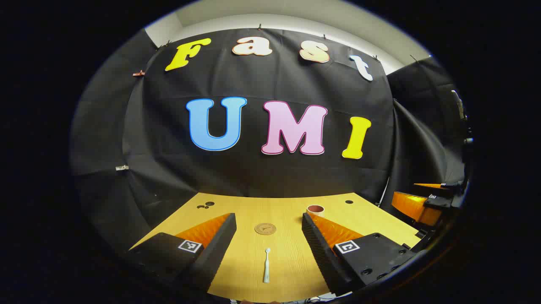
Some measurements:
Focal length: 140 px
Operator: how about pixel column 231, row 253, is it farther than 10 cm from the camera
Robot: yes
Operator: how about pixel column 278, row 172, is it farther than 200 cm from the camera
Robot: no
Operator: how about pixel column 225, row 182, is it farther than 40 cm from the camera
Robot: yes
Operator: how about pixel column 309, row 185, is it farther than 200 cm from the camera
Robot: no
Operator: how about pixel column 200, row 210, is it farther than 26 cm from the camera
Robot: yes
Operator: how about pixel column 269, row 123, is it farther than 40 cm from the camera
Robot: yes
